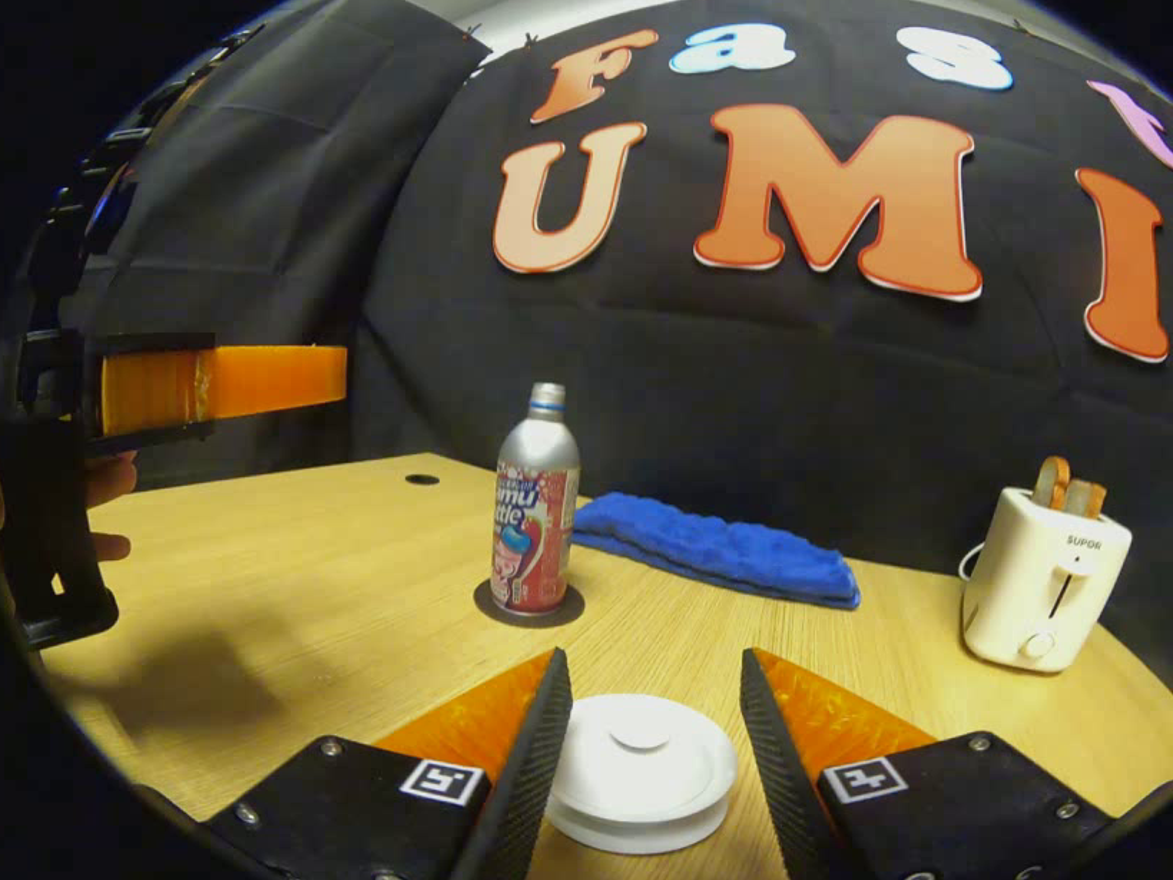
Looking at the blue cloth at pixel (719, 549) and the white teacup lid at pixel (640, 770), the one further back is the blue cloth.
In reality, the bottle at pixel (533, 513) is six centimetres wide.
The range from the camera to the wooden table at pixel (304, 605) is twenty-seven centimetres.
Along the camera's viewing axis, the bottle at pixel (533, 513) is thirty-three centimetres out.
